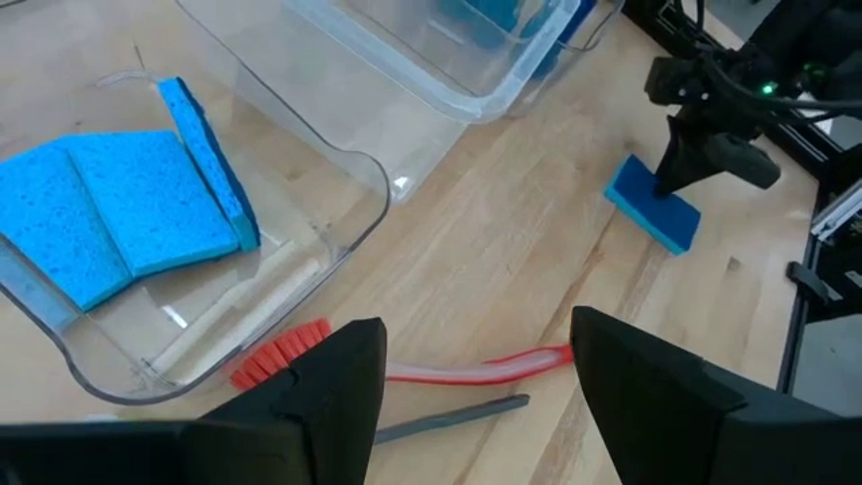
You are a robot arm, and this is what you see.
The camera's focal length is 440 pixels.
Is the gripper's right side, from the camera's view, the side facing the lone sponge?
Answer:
yes
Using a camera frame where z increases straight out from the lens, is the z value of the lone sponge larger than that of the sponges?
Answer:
yes
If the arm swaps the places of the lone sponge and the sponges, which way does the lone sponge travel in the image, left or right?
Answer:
left
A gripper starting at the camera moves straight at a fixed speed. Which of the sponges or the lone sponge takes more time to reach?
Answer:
the lone sponge
